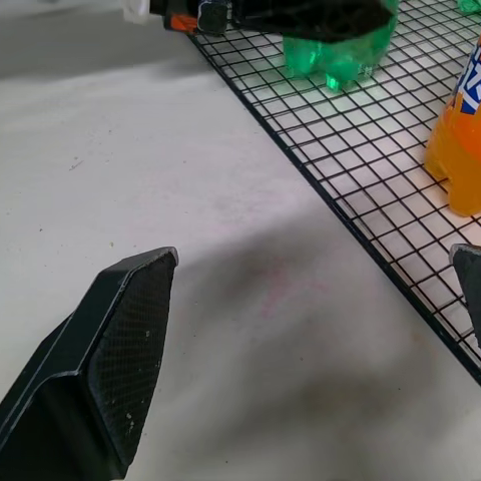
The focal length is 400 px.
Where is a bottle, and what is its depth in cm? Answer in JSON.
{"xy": [347, 60], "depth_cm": 21.5}
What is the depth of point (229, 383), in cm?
12.9
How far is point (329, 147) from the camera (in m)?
0.200
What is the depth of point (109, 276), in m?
0.076
